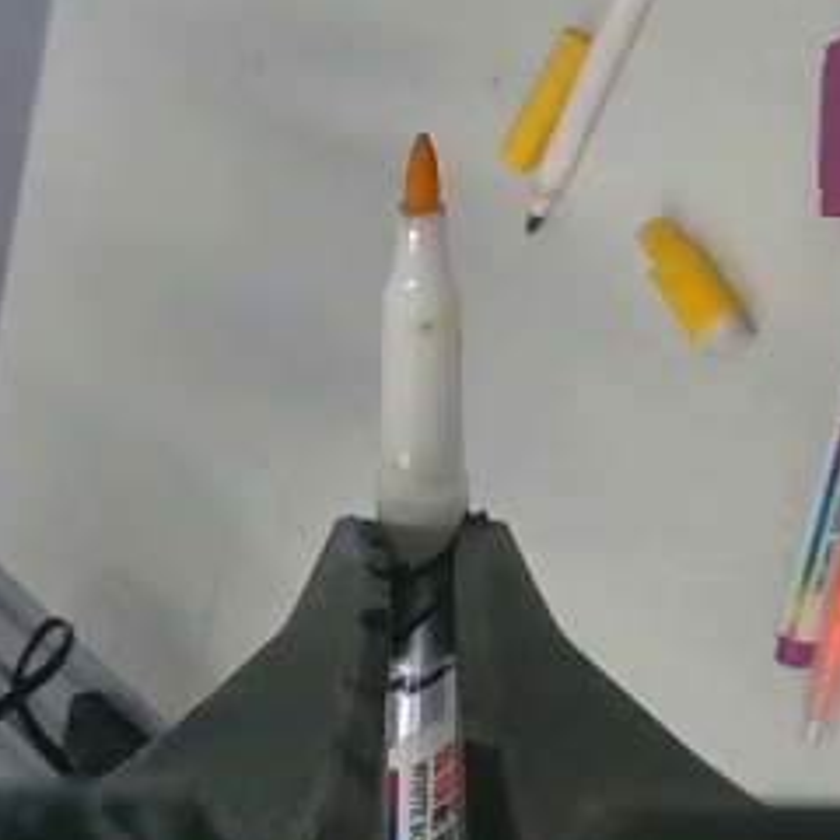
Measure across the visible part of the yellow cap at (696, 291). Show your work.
Physical size ≈ 4.2 cm
Opposite edges: (650, 221), (735, 349)
Apparent size = √((735 − 650)² + (349 − 221)²) = 154 px
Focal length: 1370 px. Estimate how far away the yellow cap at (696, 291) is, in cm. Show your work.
Depth = focal length × physical size ÷ apparent size = 1370 × 4.2 ÷ 154 = 37.4 cm
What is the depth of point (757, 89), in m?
0.345
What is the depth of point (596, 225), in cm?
38.2
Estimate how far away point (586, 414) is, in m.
0.384
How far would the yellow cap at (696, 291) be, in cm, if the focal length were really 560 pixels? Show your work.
Depth = focal length × physical size ÷ apparent size = 560 × 4.2 ÷ 154 = 15.3 cm
